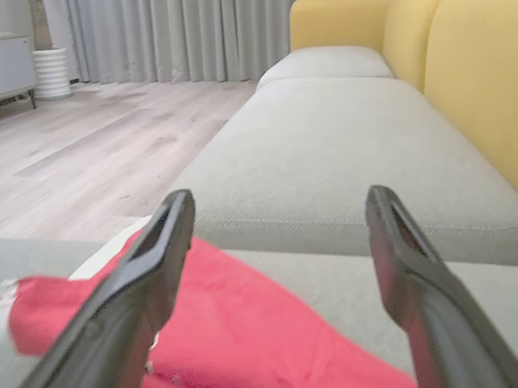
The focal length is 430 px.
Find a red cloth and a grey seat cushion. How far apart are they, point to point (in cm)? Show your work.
Red cloth: pixel (260, 378), depth ≈ 22.2 cm
Grey seat cushion: pixel (326, 138), depth ≈ 78.4 cm
Offset in the image plane ≈ 19.3 cm
Depth offset = 78.4 − 22.2 = 56.2 cm
Distance = √(offset in the image plane² + depth offset²) = √(19.3² + 56.2²) = 59.4 cm
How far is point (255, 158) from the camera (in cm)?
71.1
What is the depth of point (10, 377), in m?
0.270
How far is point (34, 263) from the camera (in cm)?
41.5
